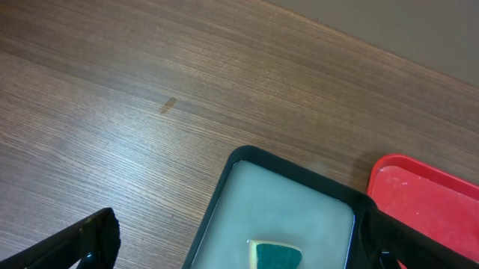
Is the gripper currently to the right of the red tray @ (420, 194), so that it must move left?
No
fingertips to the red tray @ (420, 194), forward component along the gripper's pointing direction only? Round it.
About 19 cm
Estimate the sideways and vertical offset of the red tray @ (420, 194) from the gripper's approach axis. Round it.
Right: 25 cm, then down: 15 cm
